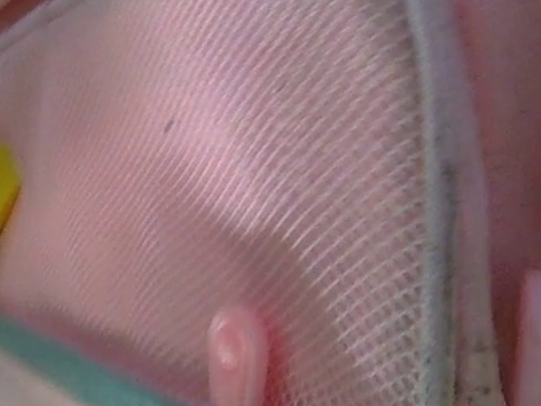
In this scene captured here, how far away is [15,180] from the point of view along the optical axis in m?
0.190

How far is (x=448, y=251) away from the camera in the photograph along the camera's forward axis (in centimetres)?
8.5

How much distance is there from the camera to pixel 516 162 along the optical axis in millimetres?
93

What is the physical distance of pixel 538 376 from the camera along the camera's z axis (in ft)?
0.282

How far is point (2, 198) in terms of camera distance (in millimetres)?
195

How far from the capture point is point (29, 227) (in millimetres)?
174

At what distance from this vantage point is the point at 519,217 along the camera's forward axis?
0.305 ft

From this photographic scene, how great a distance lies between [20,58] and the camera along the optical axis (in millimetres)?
179
